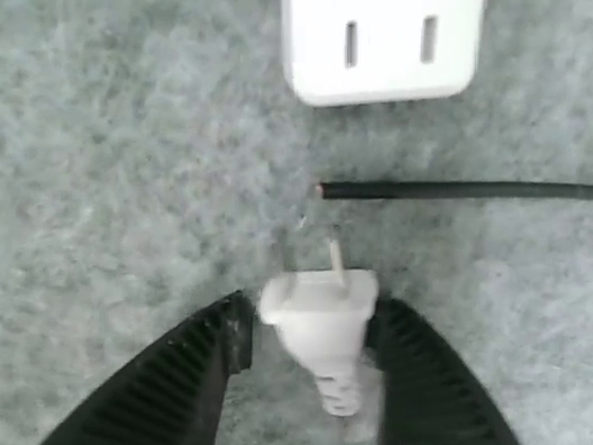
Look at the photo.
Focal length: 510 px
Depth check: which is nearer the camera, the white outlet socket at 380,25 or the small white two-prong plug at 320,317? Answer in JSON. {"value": "white outlet socket"}
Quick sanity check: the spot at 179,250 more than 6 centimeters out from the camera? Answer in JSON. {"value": true}
